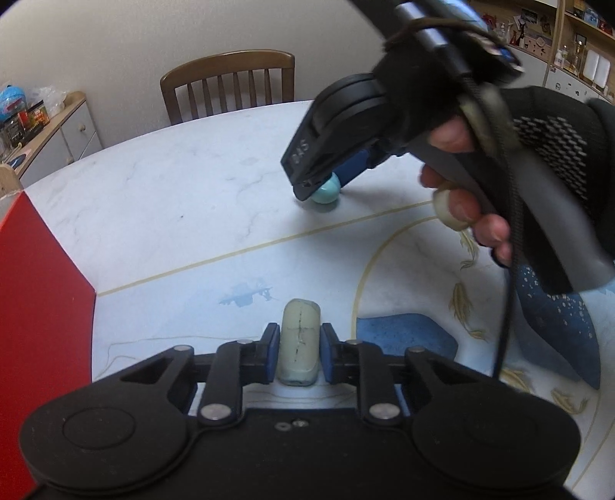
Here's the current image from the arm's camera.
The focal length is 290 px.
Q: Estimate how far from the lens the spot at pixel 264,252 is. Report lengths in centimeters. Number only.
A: 21.6
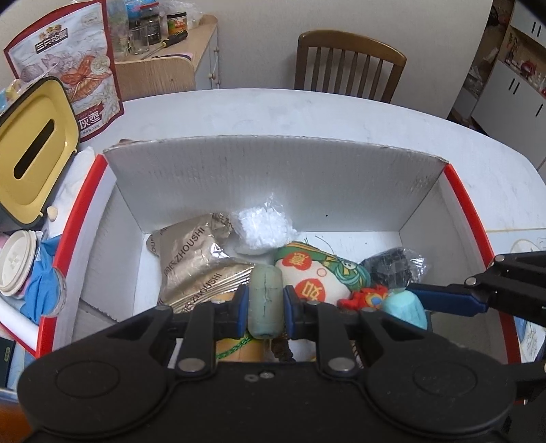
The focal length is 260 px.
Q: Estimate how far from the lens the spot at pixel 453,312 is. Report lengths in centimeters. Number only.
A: 11.7
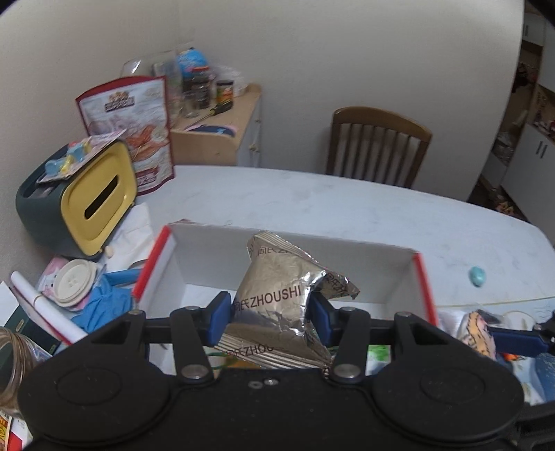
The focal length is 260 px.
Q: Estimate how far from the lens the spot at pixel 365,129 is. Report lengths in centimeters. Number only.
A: 98.0
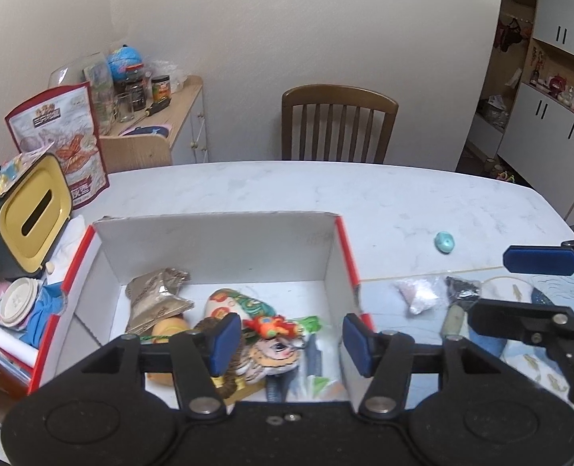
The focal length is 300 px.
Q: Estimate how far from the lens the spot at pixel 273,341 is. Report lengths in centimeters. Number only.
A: 25.1
